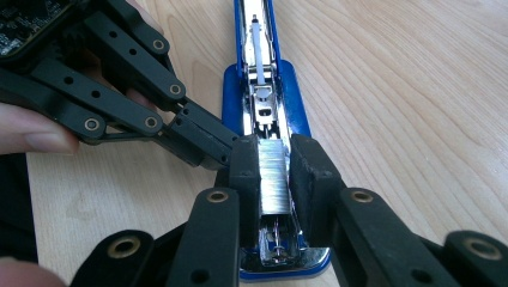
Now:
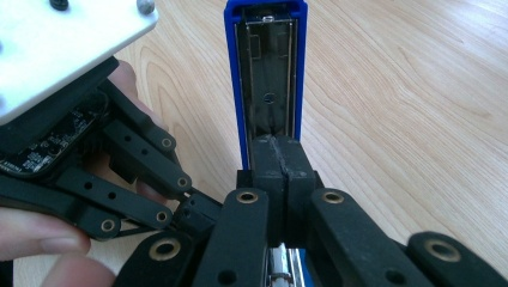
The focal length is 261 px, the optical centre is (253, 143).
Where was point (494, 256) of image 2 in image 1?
[462, 115]
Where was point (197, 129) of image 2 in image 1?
[190, 20]
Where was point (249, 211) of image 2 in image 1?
on the gripper
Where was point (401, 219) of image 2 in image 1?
[383, 89]
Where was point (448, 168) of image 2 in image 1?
[432, 48]
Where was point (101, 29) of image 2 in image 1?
out of view
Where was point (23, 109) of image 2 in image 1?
out of view
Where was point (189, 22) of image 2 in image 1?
out of view
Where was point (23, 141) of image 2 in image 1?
out of view
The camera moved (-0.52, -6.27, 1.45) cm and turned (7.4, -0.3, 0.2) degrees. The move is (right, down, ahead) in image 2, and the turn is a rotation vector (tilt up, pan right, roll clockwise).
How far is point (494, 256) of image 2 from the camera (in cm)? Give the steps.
Match in image 1: (462, 115)
Lens distortion: small
Corrected for the turn = (462, 115) rotated by (-7.4, 0.3, -0.2) degrees = (463, 148)
Shift in y = 148 - 256 = -108 px
Pixels from centre = 148 - 143 = 5 px
Depth = (focal length · move down - pixels from centre · move ahead) / shift = (261 · (-6.27) - 5 · 1.45) / (-108) = (-1636.47 - 7.25) / (-108) = -1643.72 / (-108) = 15.2 cm
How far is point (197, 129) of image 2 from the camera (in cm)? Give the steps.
Match in image 1: (190, 20)
Lens distortion: small
Corrected for the turn = (190, 20) rotated by (-7.4, 0.3, -0.2) degrees = (194, 59)
Shift in y = 59 - 129 = -70 px
Pixels from centre = 59 - 143 = -84 px
Depth = (focal length · move down - pixels from centre · move ahead) / shift = (261 · (-6.27) - (-84) · 1.45) / (-70) = (-1636.47 - (-121.8)) / (-70) = -1514.67 / (-70) = 21.6 cm
